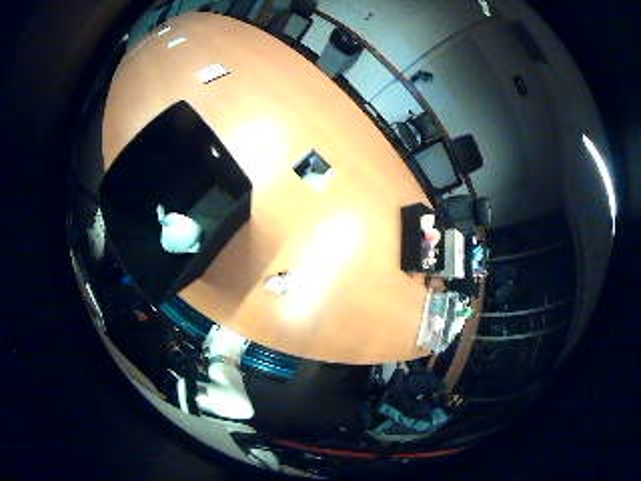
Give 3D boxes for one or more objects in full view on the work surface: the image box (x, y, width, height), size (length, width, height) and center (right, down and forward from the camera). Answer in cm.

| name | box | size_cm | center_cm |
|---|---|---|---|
| small white object | [264, 273, 26, 22] | [7.4, 6.5, 4.8] | [-14.3, 14.5, 50.2] |

